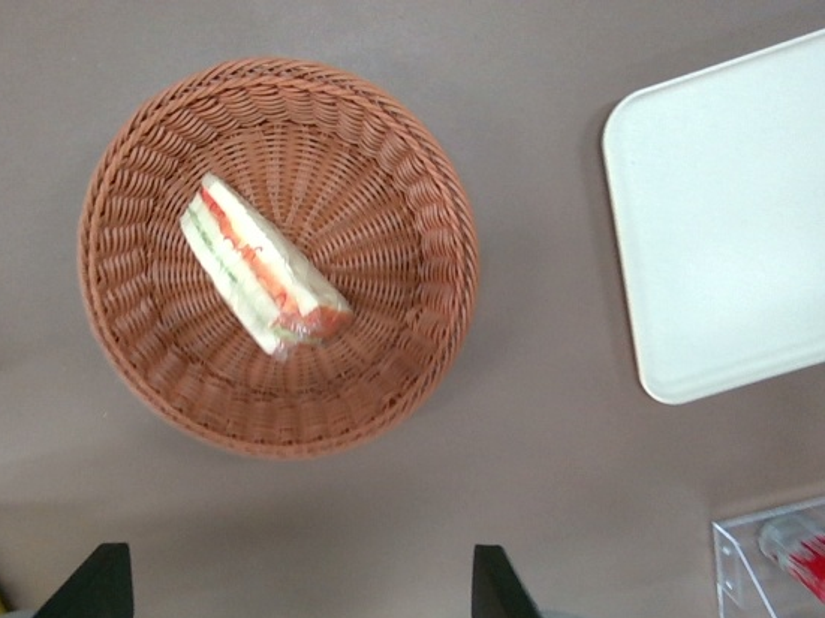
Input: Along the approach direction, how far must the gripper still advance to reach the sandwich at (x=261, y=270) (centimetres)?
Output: The gripper's remaining advance to be level with the sandwich at (x=261, y=270) is 23.0 cm.
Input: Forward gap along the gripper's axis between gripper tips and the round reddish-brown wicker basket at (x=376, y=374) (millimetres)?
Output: To be level with the round reddish-brown wicker basket at (x=376, y=374), the gripper must still advance 329 mm.
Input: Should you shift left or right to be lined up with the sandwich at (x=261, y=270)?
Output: With the gripper as reference, the sandwich at (x=261, y=270) sits to the left.
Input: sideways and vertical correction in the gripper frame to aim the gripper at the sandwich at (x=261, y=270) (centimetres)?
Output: The in-plane displacement from the gripper axis to the sandwich at (x=261, y=270) amounts to 4.4 cm to the left and 7.8 cm up.
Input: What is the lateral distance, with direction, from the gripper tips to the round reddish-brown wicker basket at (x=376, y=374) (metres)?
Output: The off-center distance of the round reddish-brown wicker basket at (x=376, y=374) from the gripper centerline is 0.036 m to the right.
